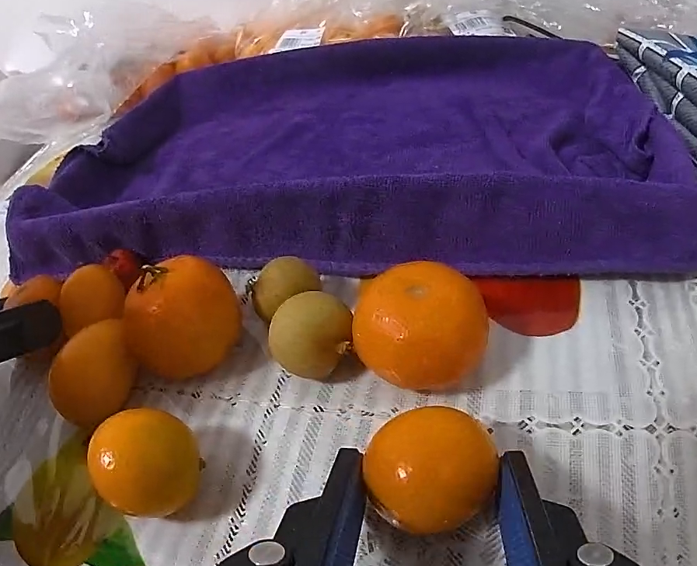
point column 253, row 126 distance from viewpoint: 314 millimetres
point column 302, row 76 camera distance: 339 millimetres
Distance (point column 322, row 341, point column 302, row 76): 263 millimetres
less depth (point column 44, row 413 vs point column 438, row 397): point column 438, row 397
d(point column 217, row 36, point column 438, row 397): 479 millimetres
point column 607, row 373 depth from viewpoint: 133 millimetres
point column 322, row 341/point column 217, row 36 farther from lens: point column 217, row 36
